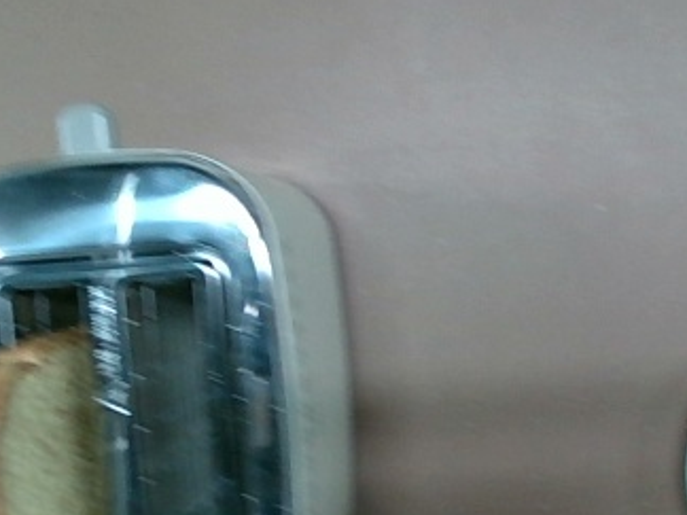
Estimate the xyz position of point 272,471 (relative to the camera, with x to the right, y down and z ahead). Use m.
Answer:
(-0.031, 0.097, 0.371)

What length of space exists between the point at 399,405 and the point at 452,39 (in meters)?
0.242

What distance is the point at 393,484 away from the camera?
0.544 m

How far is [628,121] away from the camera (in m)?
0.516

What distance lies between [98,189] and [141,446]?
0.389ft

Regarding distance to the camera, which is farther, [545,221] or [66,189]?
[545,221]

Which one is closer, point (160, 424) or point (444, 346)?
point (160, 424)

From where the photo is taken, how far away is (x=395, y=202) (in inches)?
21.29

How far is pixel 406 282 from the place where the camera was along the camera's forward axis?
54.1cm

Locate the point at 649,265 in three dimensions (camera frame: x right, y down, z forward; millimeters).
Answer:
(199, 5, 515)

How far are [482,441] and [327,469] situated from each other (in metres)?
0.130

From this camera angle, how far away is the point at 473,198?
53.3cm

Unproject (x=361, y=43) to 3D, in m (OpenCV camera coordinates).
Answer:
(0.013, -0.138, 0.542)

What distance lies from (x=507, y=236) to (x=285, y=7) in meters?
0.207

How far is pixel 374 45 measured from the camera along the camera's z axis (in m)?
0.541

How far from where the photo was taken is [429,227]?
0.538m

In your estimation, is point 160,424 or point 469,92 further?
point 469,92

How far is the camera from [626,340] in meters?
0.518

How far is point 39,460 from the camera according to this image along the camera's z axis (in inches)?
14.32

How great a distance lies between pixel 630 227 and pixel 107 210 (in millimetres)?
321

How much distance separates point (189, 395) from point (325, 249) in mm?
143
